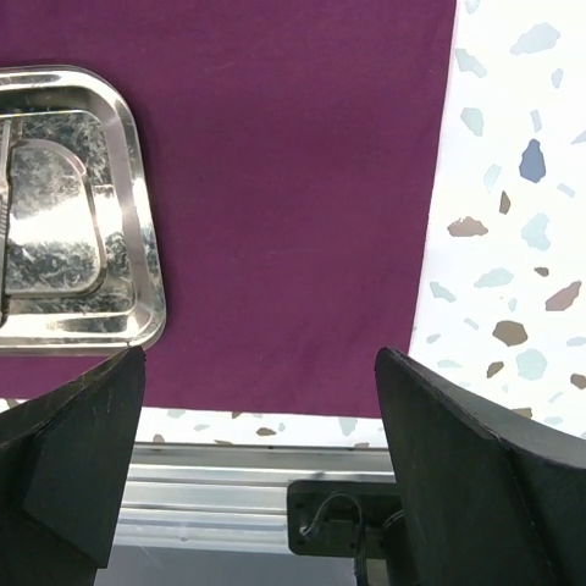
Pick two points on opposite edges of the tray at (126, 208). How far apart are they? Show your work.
Actual size ≈ 16.9 cm
Edges: (11, 70), (14, 352)
Size in the image = √((14 − 11)² + (352 − 70)²) = 282 px
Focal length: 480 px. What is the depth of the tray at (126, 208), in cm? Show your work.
Depth = focal length × actual size ÷ size in the image = 480 × 16.9 ÷ 282 = 28.8 cm
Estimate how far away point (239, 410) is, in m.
0.32
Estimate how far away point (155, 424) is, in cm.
33.7
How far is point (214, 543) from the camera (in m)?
0.38
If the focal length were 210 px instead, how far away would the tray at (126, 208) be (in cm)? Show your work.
Depth = focal length × actual size ÷ size in the image = 210 × 16.9 ÷ 282 = 12.6 cm
